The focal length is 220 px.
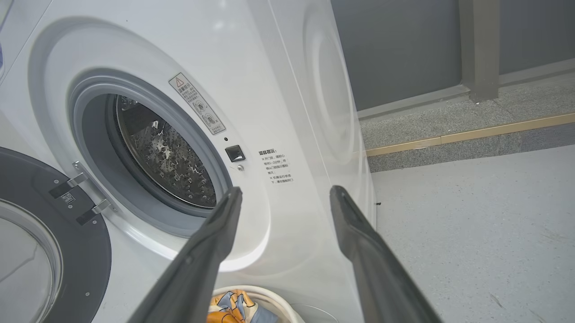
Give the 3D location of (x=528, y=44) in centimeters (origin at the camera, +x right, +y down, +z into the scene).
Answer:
(91.7, -43.9, 77.2)

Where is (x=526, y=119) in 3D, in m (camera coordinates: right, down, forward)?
(0.813, -0.139, 0.704)

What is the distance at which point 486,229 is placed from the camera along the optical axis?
0.569 metres

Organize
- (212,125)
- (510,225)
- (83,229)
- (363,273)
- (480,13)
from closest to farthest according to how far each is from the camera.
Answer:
(363,273) → (212,125) → (83,229) → (510,225) → (480,13)

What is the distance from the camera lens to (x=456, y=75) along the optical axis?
3.093ft

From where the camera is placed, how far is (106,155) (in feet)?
1.464

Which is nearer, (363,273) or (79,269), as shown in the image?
(363,273)

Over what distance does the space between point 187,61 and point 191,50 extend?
0.53 inches

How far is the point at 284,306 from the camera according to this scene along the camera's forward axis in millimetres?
374

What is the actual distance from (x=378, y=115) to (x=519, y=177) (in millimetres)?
570

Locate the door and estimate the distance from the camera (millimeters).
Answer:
[54, 233], 401 millimeters

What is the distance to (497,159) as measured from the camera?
768mm

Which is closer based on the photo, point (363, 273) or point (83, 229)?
point (363, 273)

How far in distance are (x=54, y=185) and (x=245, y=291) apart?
43.1cm

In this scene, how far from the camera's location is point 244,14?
18.9 cm

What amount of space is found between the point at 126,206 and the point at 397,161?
0.909 m

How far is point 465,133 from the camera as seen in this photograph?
0.777 meters

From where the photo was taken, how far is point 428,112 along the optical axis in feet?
3.143
